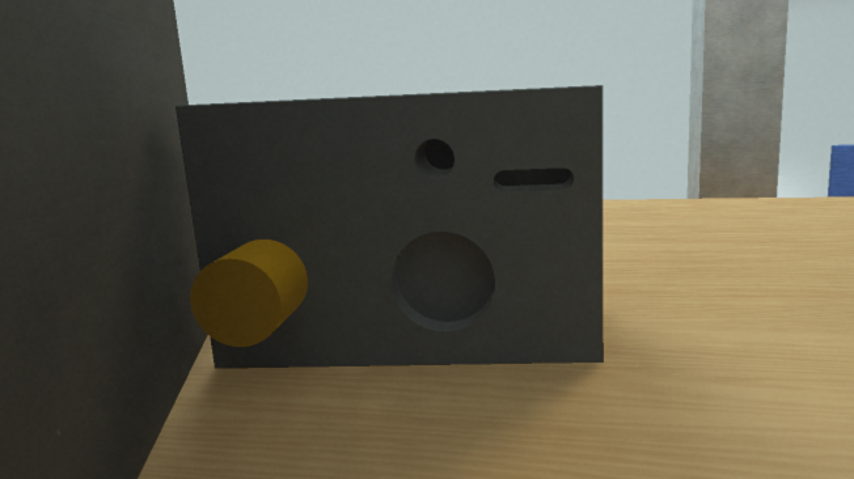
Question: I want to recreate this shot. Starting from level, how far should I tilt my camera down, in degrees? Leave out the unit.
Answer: 13

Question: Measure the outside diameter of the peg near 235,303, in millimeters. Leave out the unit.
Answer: 33

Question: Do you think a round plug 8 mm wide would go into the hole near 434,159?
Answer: Yes.

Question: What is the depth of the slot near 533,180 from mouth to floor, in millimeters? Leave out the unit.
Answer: 15

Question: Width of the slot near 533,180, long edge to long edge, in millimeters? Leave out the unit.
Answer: 8

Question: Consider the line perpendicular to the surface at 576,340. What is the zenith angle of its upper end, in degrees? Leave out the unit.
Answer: 90

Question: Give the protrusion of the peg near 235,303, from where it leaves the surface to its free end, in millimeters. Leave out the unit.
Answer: 29

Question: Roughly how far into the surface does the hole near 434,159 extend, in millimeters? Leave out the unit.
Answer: 28

